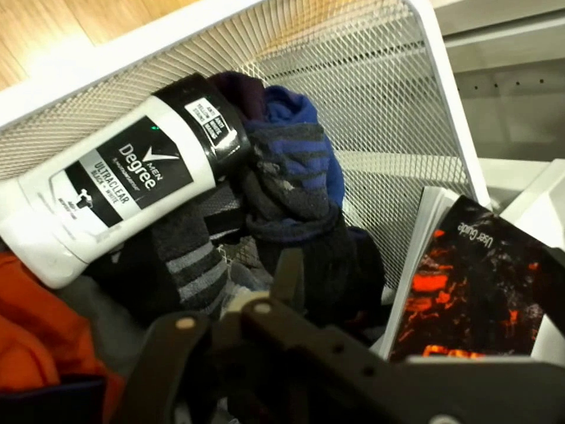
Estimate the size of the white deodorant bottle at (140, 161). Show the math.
Real size ≈ 14.6 cm
Edges: (10, 247), (228, 103)
Size in pixels = √((228 - 10)² + (247 - 103)²) = 261 px
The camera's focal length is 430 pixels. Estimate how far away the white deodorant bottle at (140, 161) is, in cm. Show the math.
Depth = focal length · real size / size in pixels = 430 · 14.6 / 261 = 24.1 cm
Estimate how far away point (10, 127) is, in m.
0.188
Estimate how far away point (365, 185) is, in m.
0.388
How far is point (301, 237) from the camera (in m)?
0.308
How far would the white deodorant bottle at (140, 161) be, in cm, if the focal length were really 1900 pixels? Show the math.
Depth = focal length · real size / size in pixels = 1900 · 14.6 / 261 = 106.3 cm
